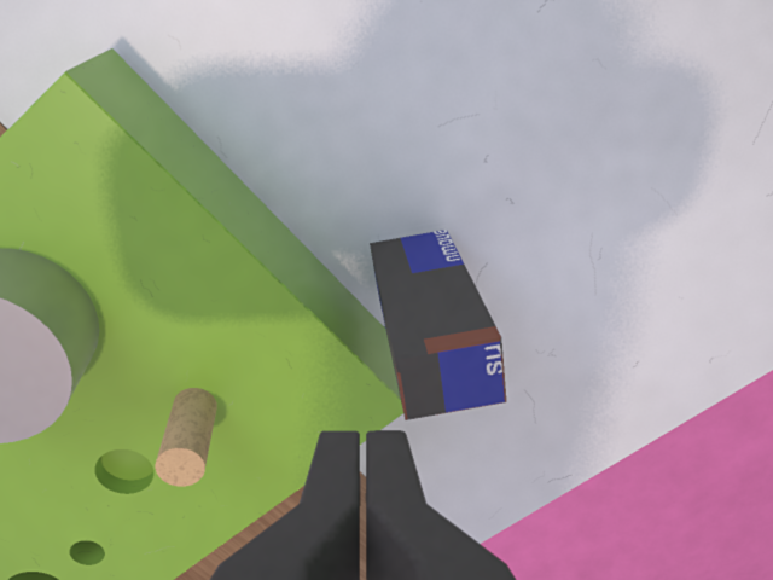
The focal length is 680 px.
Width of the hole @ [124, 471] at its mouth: 0.8 inches
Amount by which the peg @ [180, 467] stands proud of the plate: 1.2 inches
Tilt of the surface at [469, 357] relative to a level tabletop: 0 deg
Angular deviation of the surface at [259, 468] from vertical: 90 deg
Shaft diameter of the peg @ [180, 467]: 0.6 inches
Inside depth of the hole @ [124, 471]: 0.3 inches
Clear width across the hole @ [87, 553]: 0.5 inches
